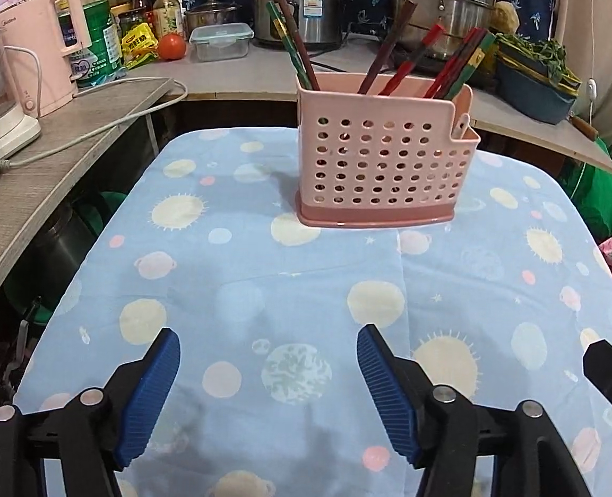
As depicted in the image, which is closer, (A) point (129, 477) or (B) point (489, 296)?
(A) point (129, 477)

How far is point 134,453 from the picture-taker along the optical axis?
0.058m

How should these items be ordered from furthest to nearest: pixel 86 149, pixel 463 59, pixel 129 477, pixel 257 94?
pixel 257 94 → pixel 86 149 → pixel 463 59 → pixel 129 477

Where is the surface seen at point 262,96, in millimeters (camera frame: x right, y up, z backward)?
(-69, 261, -514)

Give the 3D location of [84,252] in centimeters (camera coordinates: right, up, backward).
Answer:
(-38.8, -0.8, -48.0)

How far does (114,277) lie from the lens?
27.9cm

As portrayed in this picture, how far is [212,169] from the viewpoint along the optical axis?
0.407 metres

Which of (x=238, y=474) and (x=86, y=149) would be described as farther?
(x=86, y=149)

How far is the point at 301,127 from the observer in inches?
10.65

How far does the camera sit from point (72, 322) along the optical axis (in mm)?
240

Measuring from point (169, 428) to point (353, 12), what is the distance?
1166 millimetres

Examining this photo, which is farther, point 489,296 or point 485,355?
point 489,296

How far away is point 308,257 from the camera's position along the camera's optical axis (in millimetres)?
310

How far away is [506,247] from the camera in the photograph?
12.87 inches

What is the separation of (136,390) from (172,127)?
70.1cm

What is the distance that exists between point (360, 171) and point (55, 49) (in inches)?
22.79

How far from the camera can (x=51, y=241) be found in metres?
0.396

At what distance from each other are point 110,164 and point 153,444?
57.0 centimetres

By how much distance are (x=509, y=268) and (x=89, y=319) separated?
42.4 cm

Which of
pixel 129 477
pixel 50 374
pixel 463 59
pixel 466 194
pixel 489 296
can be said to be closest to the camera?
pixel 129 477

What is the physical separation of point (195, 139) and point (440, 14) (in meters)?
0.584

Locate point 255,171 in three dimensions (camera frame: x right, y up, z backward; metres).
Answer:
(-0.063, 0.099, -0.406)

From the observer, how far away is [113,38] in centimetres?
52.6
